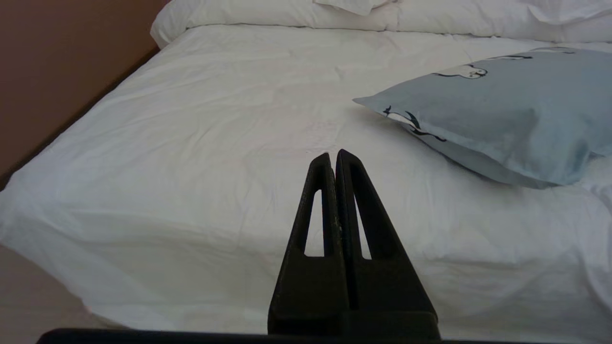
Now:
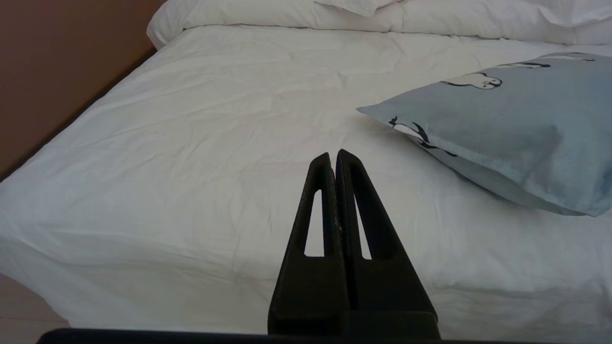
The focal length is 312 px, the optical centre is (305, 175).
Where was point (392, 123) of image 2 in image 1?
[386, 112]
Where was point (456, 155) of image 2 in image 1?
[445, 139]
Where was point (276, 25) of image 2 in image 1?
[276, 24]
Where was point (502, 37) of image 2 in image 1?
[493, 35]
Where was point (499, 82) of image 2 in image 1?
[484, 72]
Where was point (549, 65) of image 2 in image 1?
[531, 57]
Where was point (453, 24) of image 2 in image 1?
[446, 23]
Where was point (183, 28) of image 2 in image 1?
[186, 28]
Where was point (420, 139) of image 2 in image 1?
[413, 126]
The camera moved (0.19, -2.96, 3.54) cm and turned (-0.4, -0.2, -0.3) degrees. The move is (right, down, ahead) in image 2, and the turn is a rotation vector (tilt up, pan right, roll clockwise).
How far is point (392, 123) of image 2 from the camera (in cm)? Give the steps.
In image 1: (386, 112)
Lens distortion: small
Corrected for the turn = (386, 112) rotated by (0.4, 0.2, 0.3) degrees = (388, 110)
Disparity in y = 110 − 123 = -13 px
Pixels from centre = 110 − 175 = -65 px
Depth = (focal length × move down − pixels from centre × move ahead) ÷ disparity = (312 × (-2.96) − (-65) × 3.54) ÷ (-13) = (-923.52 − (-230.1)) ÷ (-13) = -693.42 ÷ (-13) = 53.3 cm
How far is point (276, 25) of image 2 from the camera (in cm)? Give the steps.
In image 1: (276, 24)
Lens distortion: small
Corrected for the turn = (276, 24) rotated by (0.4, 0.2, 0.3) degrees = (278, 21)
Disparity in y = 21 − 25 = -4 px, too small to triangulate
Estimated depth ≈ 105.2 cm
